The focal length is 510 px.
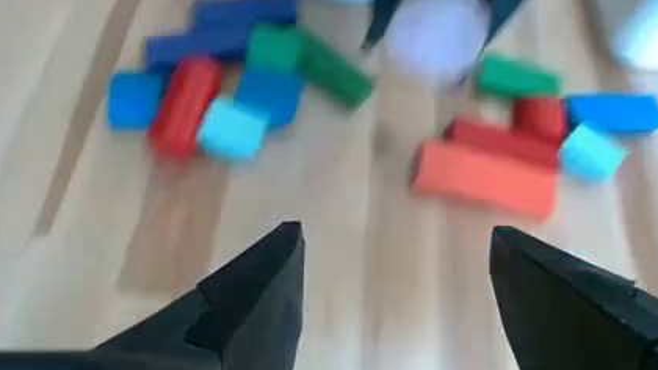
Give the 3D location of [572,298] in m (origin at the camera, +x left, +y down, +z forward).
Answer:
(-0.035, 0.016, 0.072)

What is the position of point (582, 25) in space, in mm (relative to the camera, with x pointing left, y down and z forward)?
(-223, -140, 429)

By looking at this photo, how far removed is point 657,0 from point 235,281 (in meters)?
0.402

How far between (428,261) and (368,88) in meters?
0.125

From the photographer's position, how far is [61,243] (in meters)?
0.292

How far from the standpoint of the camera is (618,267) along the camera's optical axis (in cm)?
32.4

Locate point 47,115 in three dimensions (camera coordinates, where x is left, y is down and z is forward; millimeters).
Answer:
(179, -45, 328)

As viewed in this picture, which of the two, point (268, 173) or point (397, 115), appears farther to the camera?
point (397, 115)

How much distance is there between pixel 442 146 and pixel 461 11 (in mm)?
179

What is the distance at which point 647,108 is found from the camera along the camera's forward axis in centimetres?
37.2

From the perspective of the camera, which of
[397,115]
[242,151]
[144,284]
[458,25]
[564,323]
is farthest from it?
[397,115]

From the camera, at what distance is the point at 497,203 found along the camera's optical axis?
32.5 cm

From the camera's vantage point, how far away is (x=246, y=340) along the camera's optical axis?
6.9cm

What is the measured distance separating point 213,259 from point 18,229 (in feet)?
0.361

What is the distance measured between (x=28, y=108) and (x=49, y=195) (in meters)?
0.065

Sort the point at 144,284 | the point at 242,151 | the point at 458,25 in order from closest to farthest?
the point at 458,25 < the point at 144,284 < the point at 242,151

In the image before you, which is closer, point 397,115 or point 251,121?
point 251,121

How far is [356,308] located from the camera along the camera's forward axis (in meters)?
0.294

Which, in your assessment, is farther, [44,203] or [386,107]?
[386,107]

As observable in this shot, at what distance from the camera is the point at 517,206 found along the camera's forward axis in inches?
12.72

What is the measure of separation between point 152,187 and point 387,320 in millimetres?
161

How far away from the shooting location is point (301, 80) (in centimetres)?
33.5

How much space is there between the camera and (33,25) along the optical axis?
35.8 cm
